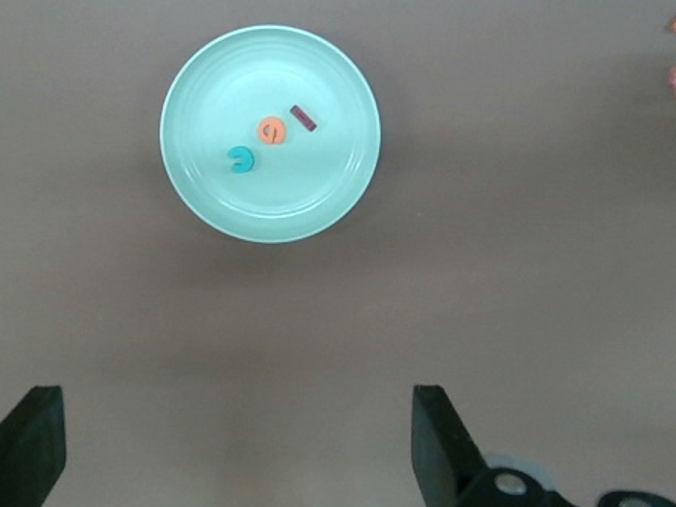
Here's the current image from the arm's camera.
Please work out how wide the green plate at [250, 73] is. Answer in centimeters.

19.7 cm

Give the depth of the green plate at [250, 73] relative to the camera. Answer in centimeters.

53.7 cm

